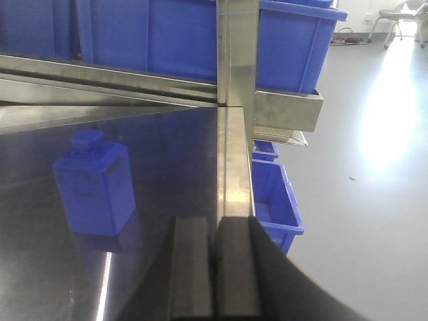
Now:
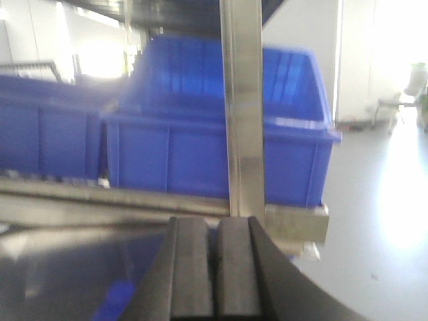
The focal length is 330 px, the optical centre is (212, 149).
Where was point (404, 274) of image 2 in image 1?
[382, 179]
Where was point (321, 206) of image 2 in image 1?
[314, 94]
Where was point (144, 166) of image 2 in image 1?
[121, 41]
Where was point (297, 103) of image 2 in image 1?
out of view
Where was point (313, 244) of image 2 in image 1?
[301, 132]
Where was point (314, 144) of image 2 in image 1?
[316, 18]
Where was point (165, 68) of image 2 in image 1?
out of view
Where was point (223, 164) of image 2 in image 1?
[211, 41]
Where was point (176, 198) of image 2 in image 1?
[159, 78]
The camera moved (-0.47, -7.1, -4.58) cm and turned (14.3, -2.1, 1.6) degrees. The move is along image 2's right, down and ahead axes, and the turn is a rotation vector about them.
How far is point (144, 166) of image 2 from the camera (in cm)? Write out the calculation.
Same point in image 1: (121, 41)
Lens distortion: small
Corrected for the turn = (121, 41) rotated by (-14.3, 2.1, -1.6) degrees = (136, 130)
Shift in y = 130 − 166 = -36 px
Pixels from centre = 130 − 149 = -19 px
Depth = (focal length × move down − pixels from centre × move ahead) / shift = (330 × (-7.1) − (-19) × (-4.58)) / (-36) = (-2343 − 87.02) / (-36) = -2430.02 / (-36) = 67.5 cm
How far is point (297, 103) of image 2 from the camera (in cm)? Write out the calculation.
Same point in image 1: out of view, so can't triangulate
Depth ≈ 89.6 cm
